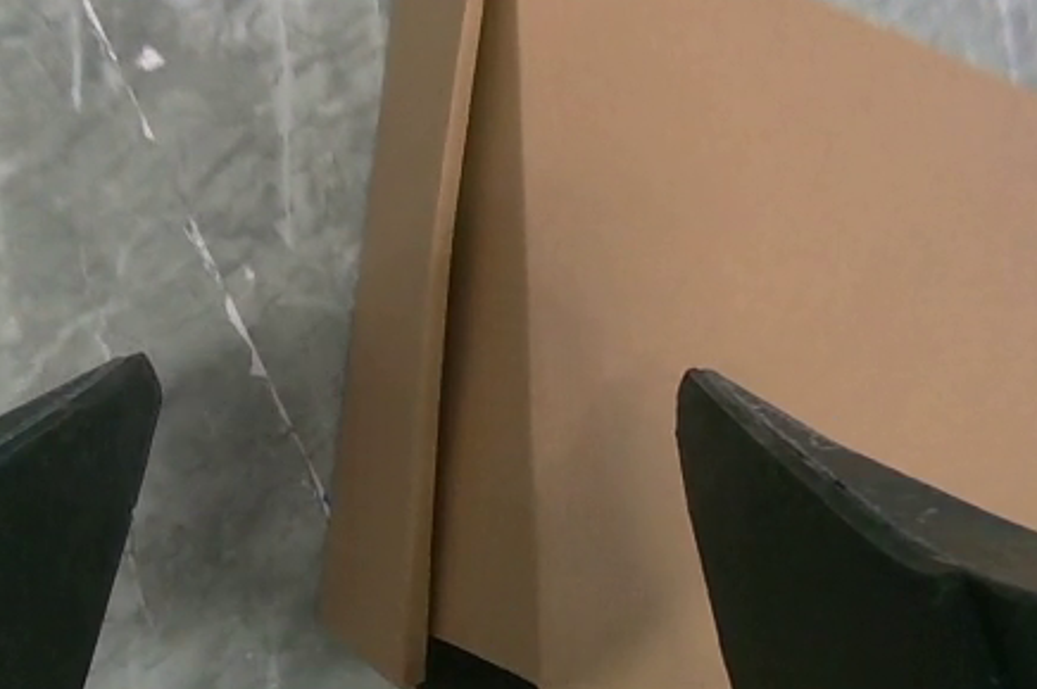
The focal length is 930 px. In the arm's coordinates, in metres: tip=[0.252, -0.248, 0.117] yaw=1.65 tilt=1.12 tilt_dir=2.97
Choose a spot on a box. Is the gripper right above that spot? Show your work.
Box: pixel (655, 167)
Going straight down, the gripper lands at: (241, 404)
Error right in the picture ≈ 0.072 m
Error up in the picture ≈ 0.053 m
Picture right, in the arm's axes = (cos(yaw), sin(yaw)) = (cos(1.65), sin(1.65)) = (-0.079, 0.997)
Picture up, in the arm's axes = (-sin(yaw), cos(yaw)) = (-0.997, -0.079)
Move = error right × picture right + error up × picture up = 0.072 × (-0.079, 0.997) + 0.053 × (-0.997, -0.079) = (-0.059, 0.068) m
Target = tip + move = (0.252, -0.248) + (-0.059, 0.068) = (0.193, -0.180) m
Length of the move = √((-0.059)² + 0.068²) = 0.090 m
Lined up (within 0.02 m)? 0.090 ≥ 0.02, so no
